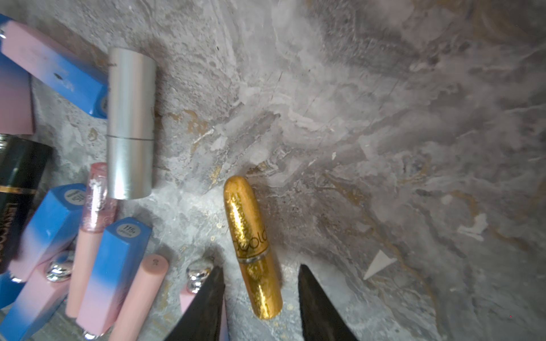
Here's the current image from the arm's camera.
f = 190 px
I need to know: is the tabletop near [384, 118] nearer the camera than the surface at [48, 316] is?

yes

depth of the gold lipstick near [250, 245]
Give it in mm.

96 mm

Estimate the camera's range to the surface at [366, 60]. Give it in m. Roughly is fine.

0.10 m

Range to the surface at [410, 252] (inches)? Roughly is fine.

4 in

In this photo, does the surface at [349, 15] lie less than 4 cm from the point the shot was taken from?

no

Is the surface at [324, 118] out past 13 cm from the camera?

no

